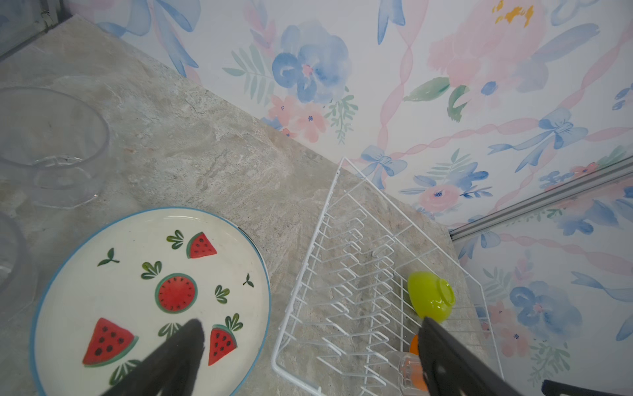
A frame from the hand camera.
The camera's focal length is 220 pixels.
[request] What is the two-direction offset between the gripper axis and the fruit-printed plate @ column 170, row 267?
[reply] left: 0.157 m / down: 0.085 m
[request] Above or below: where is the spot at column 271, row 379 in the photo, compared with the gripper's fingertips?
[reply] below
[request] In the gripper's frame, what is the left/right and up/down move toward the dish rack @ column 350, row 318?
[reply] right: 0.074 m / down: 0.261 m
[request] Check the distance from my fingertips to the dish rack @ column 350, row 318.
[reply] 0.341 m
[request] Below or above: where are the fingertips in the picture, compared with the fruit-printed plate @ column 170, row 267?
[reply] below
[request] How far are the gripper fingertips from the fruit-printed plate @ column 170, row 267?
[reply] 0.223 m
